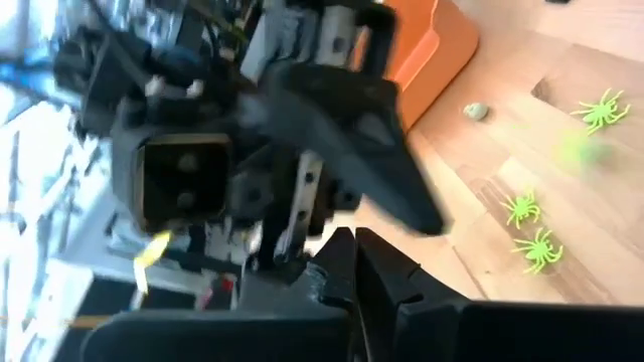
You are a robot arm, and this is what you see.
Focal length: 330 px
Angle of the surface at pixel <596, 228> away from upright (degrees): 90
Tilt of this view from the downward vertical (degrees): 68
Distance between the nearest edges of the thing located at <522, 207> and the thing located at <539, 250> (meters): 0.009
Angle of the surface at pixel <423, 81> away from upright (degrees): 0
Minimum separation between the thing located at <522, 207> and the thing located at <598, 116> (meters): 0.053
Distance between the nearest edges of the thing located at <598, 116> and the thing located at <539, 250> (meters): 0.073
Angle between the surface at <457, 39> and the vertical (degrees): 0
